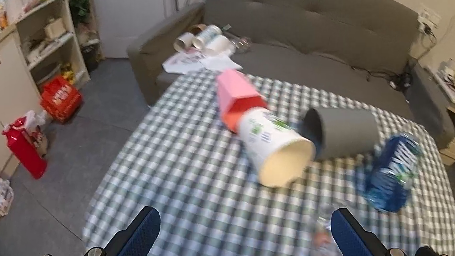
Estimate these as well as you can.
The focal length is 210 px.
distance from the grey-and-white checked cloth at (231,252) to the blue-labelled bottle at (388,183) is roughly 19.5 cm
distance from the pink carton at (238,96) to the white paper cup at (278,148) is roughly 9.9 cm
The range from the camera to the pink carton is 26.3 cm.
